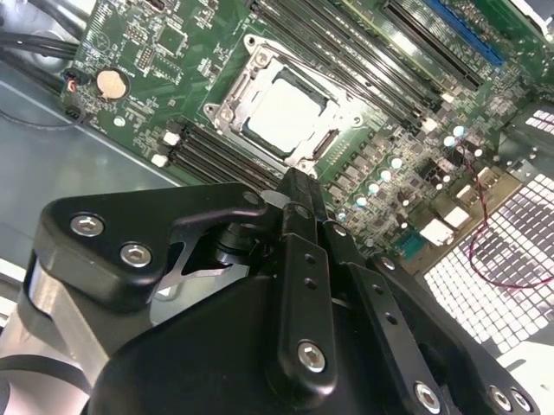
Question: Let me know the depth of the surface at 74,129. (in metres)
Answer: 0.252 metres.

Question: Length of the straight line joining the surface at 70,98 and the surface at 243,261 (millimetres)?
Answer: 221 millimetres.

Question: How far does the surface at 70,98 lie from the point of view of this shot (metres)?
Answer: 0.252 metres.

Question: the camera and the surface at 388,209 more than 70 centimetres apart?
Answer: No.

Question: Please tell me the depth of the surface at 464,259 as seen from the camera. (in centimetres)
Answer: 25.5 centimetres.

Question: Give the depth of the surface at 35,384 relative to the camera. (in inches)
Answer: 10.5 inches.

